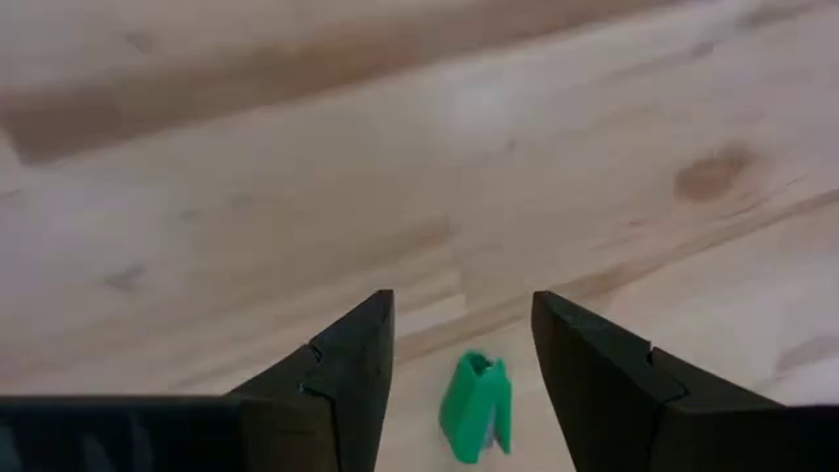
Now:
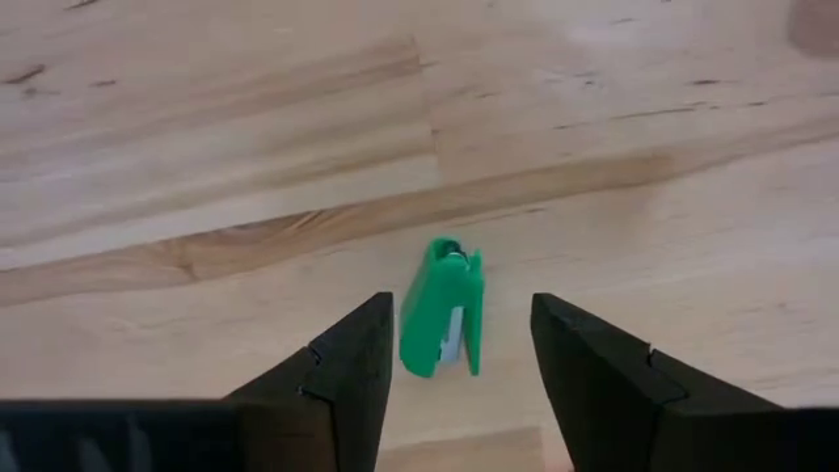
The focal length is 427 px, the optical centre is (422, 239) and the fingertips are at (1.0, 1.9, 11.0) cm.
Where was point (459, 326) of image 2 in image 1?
[494, 418]
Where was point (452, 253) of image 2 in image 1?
[487, 367]
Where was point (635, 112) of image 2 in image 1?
[593, 247]
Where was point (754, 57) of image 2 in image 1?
[658, 206]
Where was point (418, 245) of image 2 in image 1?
[453, 359]
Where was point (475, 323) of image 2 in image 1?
[505, 414]
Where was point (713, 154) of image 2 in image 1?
[644, 265]
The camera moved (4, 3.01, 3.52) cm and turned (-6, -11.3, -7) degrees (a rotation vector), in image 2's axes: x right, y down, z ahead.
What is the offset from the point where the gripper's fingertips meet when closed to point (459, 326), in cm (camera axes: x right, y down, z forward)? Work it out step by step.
In image 1: (494, 418)
Lens distortion: small
With the camera's turn undone = (494, 418) rotated by (6, 11.3, 7) degrees = (559, 387)
Disparity in x = 559 - 459 = 100 px
Pixels from centre = 559 - 422 = 137 px
Depth = (focal length * move right - pixels from centre * move ahead) / disparity = (427 * 4 - 137 * 3.52) / 100 = (1708 - 482.24) / 100 = 1225.76 / 100 = 12.3 cm
Right of the camera = (x - centre x) * depth / focal length = (459 - 422) * 12.3 / 427 = 1.1 cm
Down from the camera = (y - centre y) * depth / focal length = (326 - 239) * 12.3 / 427 = 2.5 cm
From the fingertips = (right, down, depth) - fingertips = (1.1, 2.5, 12.3) - (1.0, 1.9, 11.0) = (0.1, 0.6, 1.3) cm
If I closed now, would that point be between the fingertips? maybe
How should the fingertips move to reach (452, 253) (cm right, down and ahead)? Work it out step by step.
In image 1: (487, 367)
Lens distortion: small
With the camera's turn undone = (487, 367) rotated by (6, 11.3, 7) degrees = (560, 337)
Disparity in x = 560 - 452 = 108 px
Pixels from centre = 560 - 422 = 138 px
Depth = (focal length * move right - pixels from centre * move ahead) / disparity = (427 * 4 - 138 * 3.52) / 108 = (1708 - 485.76) / 108 = 1222.24 / 108 = 11.3 cm
Right of the camera = (x - centre x) * depth / focal length = (452 - 422) * 11.3 / 427 = 0.8 cm
Down from the camera = (y - centre y) * depth / focal length = (253 - 239) * 11.3 / 427 = 0.4 cm
From the fingertips = (right, down, depth) - fingertips = (0.8, 0.4, 11.3) - (1.0, 1.9, 11.0) = (-0.2, -1.5, 0.3) cm
If I closed now, would that point be between the fingertips? maybe
